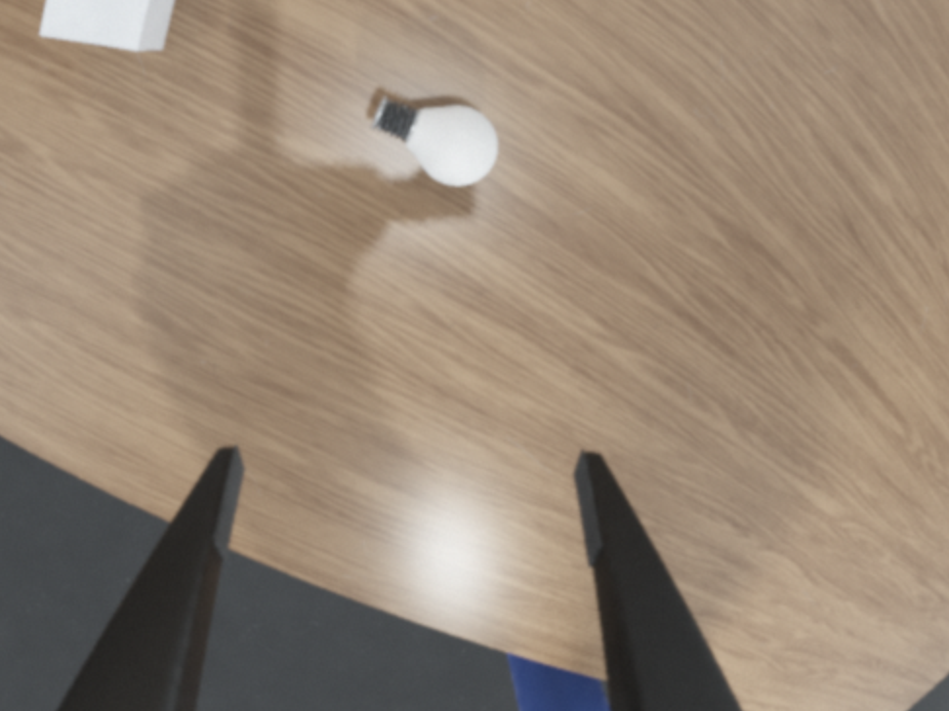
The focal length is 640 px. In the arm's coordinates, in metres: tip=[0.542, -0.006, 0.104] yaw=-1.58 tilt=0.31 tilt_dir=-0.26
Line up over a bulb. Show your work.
Bulb: at (442, 139)
Where the gripper would land: (380, 229)
Offset right in the image ~ 0.026 m
Offset up in the image ~ 0.048 m
Image right, in the arm's axes = (cos(yaw), sin(yaw)) = (cos(-1.58), sin(-1.58)) = (-0.009, -1.000)
Image up, in the arm's axes = (-sin(yaw), cos(yaw)) = (1.000, -0.009)
Move = offset right * image right + offset up * image up = 0.026 * (-0.009, -1.000) + 0.048 * (1.000, -0.009) = (0.048, -0.026) m
Goal = tip + move = (0.542, -0.006) + (0.048, -0.026) = (0.590, -0.032) m
Length of the move = sqrt(0.048**2 + (-0.026)**2) = 0.055 m
Lined up to begin with (within 0.02 m)? 0.055 >= 0.02, so no
